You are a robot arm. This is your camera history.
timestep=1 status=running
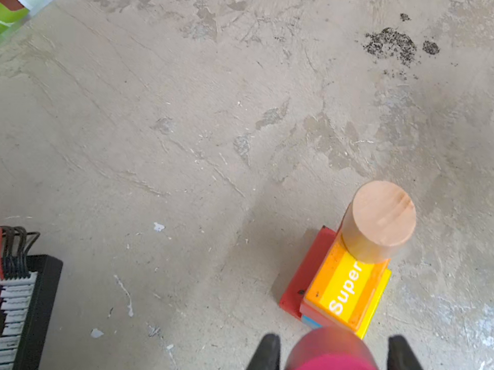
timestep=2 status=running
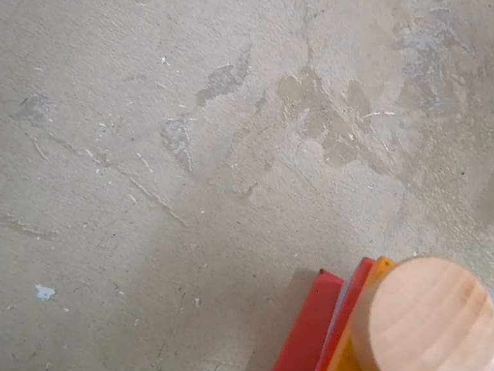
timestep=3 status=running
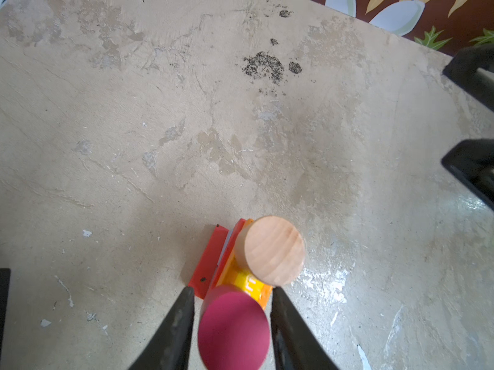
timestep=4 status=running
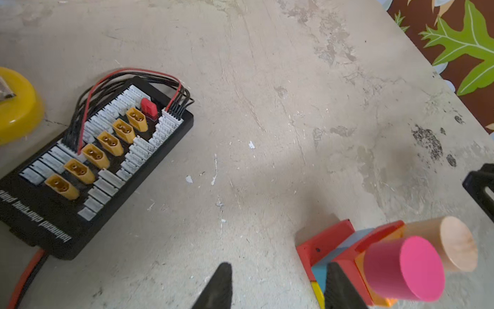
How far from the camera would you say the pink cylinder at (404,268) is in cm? 11.6 cm.
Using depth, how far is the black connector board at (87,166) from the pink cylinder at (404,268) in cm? 22.8 cm.
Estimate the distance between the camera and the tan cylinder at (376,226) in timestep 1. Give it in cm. 13.8 cm.
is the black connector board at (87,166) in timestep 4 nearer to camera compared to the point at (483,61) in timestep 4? Yep.
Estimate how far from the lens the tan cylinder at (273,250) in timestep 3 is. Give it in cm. 9.6 cm.
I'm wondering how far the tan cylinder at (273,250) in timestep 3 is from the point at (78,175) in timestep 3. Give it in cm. 21.3 cm.
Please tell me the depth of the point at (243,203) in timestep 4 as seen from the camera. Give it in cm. 23.4 cm.
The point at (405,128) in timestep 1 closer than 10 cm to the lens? Nope.
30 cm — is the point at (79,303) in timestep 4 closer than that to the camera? Yep.
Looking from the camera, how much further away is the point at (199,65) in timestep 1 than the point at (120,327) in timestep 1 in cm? 8.6 cm.
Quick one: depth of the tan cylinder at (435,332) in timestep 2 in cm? 8.4 cm.
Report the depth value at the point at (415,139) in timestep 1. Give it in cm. 28.3 cm.
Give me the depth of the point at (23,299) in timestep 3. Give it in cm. 16.4 cm.
